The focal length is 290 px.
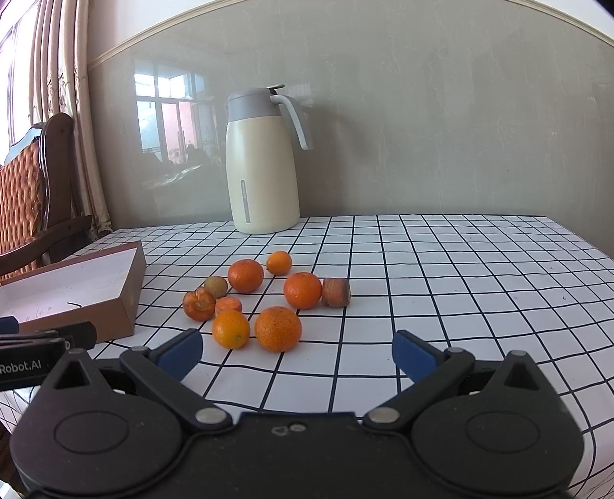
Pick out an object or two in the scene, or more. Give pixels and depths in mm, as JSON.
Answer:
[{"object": "table", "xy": [443, 279], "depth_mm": 324}]

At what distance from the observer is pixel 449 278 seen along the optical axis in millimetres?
325

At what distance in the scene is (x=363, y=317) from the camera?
0.273 metres

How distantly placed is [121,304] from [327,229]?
37.2 cm

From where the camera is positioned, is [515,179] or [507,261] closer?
[507,261]

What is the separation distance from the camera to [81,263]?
39.1 cm

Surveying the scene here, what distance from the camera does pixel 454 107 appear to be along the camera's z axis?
515mm

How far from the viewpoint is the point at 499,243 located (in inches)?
15.88

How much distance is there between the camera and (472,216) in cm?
54.6

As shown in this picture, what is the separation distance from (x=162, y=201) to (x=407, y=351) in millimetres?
759

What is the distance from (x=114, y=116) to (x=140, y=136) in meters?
0.130

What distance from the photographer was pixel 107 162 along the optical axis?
704 mm

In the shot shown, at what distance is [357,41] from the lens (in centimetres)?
50.3

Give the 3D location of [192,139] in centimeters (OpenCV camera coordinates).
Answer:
(-27.7, -27.3, 64.2)

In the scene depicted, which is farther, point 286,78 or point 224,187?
point 224,187

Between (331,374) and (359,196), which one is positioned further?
(359,196)

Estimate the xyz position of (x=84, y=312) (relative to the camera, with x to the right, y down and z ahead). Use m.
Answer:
(-0.230, 0.062, 0.233)

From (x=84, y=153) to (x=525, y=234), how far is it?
111.4 centimetres
